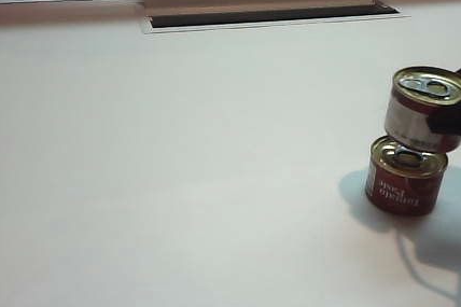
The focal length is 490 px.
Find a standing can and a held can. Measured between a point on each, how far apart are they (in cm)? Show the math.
Standing can: at (403, 183), depth ≈ 33.3 cm
Held can: at (422, 108), depth ≈ 30.6 cm
Gap across the image ≈ 5.0 cm
Depth gap = 33.3 − 30.6 = 2.7 cm
Straight-line distance = √(gap across the image² + depth gap²) = √(5.0² + 2.7²) = 5.7 cm
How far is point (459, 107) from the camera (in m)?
0.294
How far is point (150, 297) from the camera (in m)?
0.278
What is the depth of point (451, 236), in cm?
33.4
